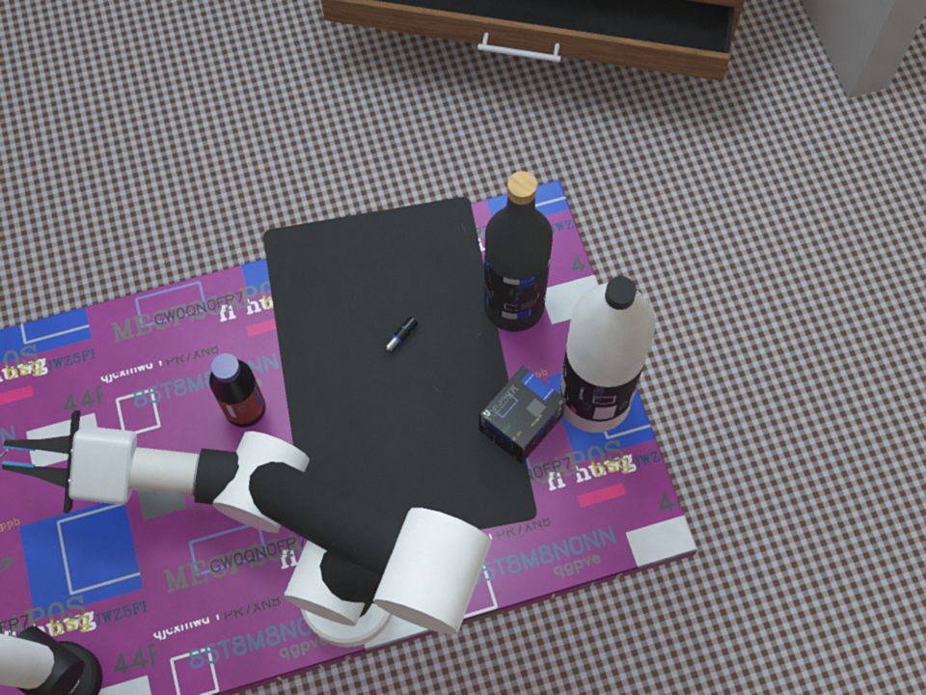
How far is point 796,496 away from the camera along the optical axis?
228.9 cm

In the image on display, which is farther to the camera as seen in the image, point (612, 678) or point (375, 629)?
point (612, 678)

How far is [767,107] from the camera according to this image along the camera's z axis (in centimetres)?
259.2

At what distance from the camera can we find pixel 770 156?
100.37 inches

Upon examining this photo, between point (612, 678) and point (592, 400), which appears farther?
point (612, 678)

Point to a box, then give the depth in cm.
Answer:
[522,414], 150.7 cm

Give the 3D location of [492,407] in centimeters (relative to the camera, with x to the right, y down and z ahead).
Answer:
(3.4, 7.0, 151.0)

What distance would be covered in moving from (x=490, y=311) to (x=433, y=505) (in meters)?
0.246

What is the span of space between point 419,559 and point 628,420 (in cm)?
50.0

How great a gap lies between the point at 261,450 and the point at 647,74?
1.482 meters

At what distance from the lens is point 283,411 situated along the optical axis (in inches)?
61.98

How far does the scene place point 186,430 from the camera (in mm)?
1566

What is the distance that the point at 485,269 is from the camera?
1.510 metres

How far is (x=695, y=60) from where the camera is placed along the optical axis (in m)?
2.356

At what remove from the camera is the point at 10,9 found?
8.851ft

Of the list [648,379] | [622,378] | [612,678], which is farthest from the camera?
[648,379]

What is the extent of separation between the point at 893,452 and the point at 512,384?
3.528ft

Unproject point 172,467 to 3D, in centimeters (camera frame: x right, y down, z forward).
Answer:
(-31.9, 13.2, 143.3)
